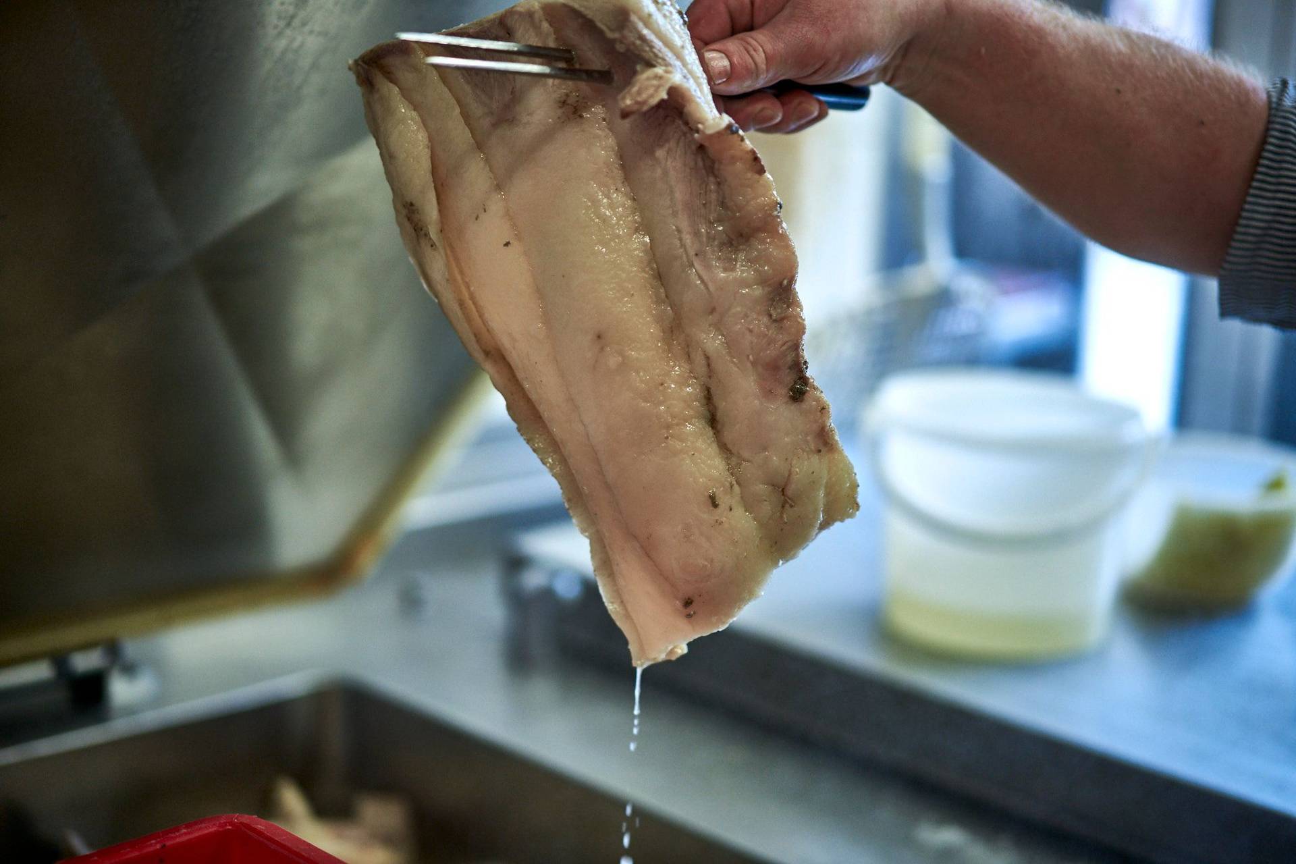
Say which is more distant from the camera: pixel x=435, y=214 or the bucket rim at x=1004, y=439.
That would be the bucket rim at x=1004, y=439.
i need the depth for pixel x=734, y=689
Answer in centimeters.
Approximately 138.3 cm.
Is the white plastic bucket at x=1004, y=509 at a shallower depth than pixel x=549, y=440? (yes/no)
no
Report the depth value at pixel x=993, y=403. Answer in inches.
The depth is 57.3 in.
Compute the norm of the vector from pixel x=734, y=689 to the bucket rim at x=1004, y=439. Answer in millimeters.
Around 291 mm.
